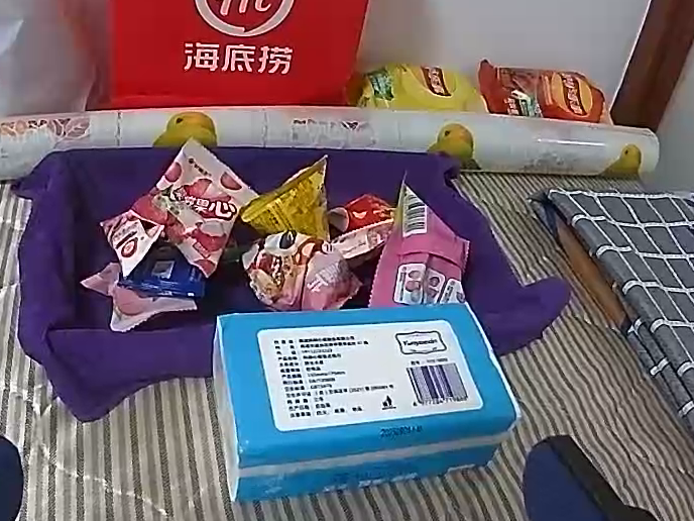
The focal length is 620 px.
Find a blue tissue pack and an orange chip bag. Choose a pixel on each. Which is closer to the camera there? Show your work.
Blue tissue pack: pixel (360, 393), depth ~ 30.9 cm
Orange chip bag: pixel (547, 90), depth ~ 67.3 cm
Depths: 30.9 < 67.3
Closer: blue tissue pack
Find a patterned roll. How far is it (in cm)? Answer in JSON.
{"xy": [234, 138], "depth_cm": 51.0}
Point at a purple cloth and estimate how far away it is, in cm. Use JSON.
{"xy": [73, 362], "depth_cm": 33.8}
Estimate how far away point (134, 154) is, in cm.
49.2
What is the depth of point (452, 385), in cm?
31.9
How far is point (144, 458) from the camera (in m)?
0.330
